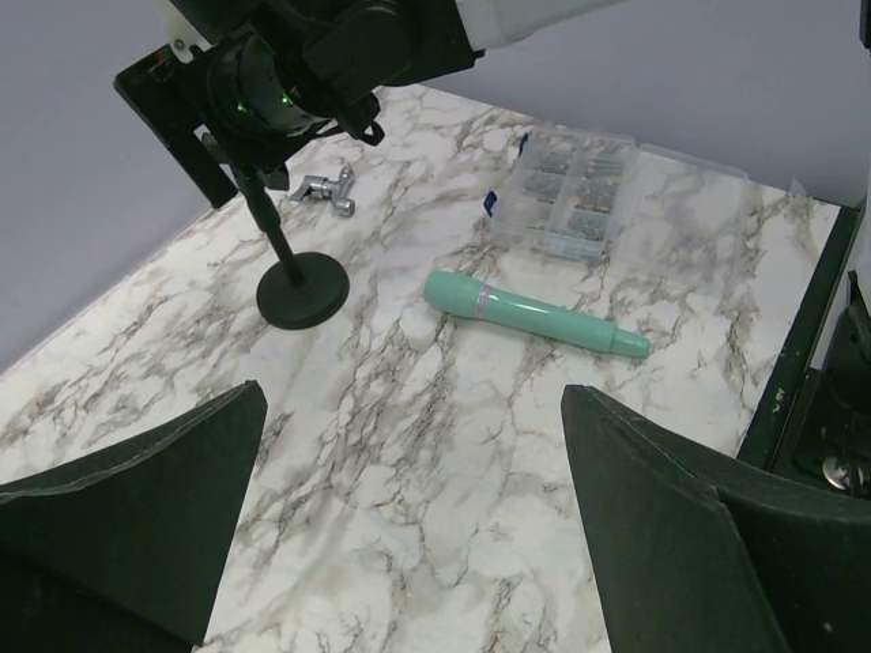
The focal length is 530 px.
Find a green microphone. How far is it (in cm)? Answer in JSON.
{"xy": [460, 295], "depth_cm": 55.7}
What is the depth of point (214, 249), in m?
0.694
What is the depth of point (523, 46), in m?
0.759
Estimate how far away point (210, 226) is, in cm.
72.2
